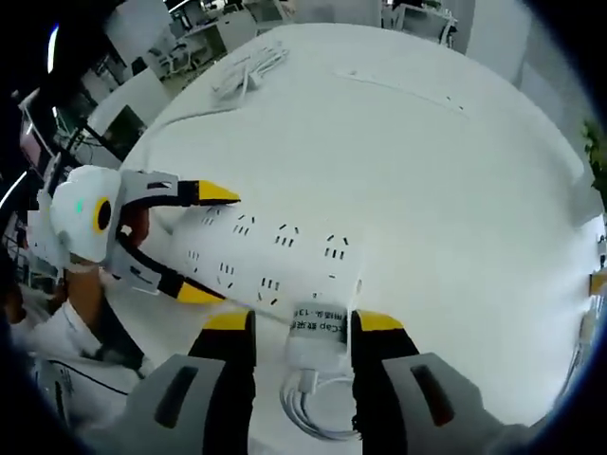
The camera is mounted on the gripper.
What's the z-distance of the spot at pixel [434, 298] from the camera? -> Roughly 164 mm.
How far does the spot at pixel [308, 68] lie from the point of view of this shot? -> 338 mm from the camera.
Distance of the spot at pixel [306, 209] relative to the spot at pixel [460, 212]? -> It comes to 190 mm.
Please compute the straight-line distance between the spot at pixel [434, 298] and the spot at pixel [308, 68]. -> About 470 mm apart.
Okay, the spot at pixel [438, 315] versus the spot at pixel [460, 212]: which one's closer to the camera? -> The spot at pixel [438, 315].
Let me know the depth of the spot at pixel [307, 140]. -> Estimated at 255 mm.
Of the spot at pixel [306, 209] and the spot at pixel [422, 95], which is a longer way from the camera? -> The spot at pixel [422, 95] is farther.
